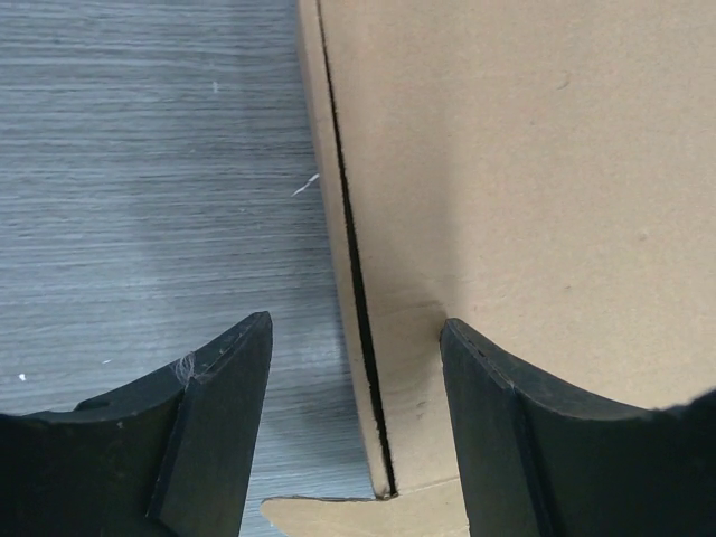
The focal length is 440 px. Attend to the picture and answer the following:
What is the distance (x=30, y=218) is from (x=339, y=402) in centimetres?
16.1

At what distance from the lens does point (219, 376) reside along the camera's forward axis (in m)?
0.096

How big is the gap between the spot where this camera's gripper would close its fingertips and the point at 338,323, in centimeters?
6.4

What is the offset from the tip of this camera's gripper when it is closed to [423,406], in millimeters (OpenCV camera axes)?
(25, 31, 3)

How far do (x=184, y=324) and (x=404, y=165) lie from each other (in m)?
0.129

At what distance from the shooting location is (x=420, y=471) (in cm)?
15.7

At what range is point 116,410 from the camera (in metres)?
0.069

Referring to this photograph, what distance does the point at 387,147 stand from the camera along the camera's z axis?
13.6 cm

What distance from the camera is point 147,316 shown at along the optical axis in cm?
19.9

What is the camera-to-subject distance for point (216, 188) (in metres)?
0.193

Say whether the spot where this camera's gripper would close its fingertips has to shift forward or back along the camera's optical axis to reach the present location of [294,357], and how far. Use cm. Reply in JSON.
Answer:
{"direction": "forward", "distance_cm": 6.3}

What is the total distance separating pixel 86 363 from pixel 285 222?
112 mm

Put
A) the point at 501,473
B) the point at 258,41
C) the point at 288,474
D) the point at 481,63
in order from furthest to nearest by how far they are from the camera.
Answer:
the point at 288,474 > the point at 258,41 > the point at 481,63 > the point at 501,473

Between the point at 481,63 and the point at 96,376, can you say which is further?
the point at 96,376

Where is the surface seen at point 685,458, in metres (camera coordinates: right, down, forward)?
(0.032, 0.018, 0.043)

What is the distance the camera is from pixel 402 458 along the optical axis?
6.10 inches

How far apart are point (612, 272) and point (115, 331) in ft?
0.681

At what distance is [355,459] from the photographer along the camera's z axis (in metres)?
0.226

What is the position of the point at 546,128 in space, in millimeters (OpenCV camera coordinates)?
(62, -47, 144)

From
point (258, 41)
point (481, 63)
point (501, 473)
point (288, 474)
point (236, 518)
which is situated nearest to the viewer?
point (501, 473)

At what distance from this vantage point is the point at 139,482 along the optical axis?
0.205 feet

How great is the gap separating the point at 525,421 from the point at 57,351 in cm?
20.5

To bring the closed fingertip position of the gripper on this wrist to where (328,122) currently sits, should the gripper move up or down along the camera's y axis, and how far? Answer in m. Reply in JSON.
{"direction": "up", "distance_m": 0.062}

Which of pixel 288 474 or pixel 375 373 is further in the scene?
pixel 288 474

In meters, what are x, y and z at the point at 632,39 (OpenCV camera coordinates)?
(0.091, -0.077, 0.143)

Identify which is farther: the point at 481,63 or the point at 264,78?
the point at 264,78
